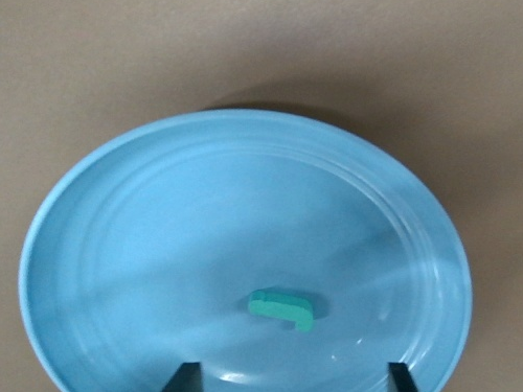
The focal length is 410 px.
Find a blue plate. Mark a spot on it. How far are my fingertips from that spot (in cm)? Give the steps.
Where the fingertips would meet: pixel (294, 378), depth: about 16.4 cm
Blue plate: pixel (199, 210), depth: about 17.8 cm
Forward = object depth - fingertip depth = 17.8 - 16.4 = 1.4 cm
Right of the fingertips: about -4.3 cm
Down from the fingertips: about -6.9 cm
Straight-line distance = sqrt(forward^2 + right^2 + down^2) = sqrt(1.4^2 + (-4.3)^2 + (-6.9)^2) = 8.2 cm
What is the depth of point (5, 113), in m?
0.160
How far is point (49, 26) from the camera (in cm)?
14.8
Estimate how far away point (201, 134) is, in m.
0.154
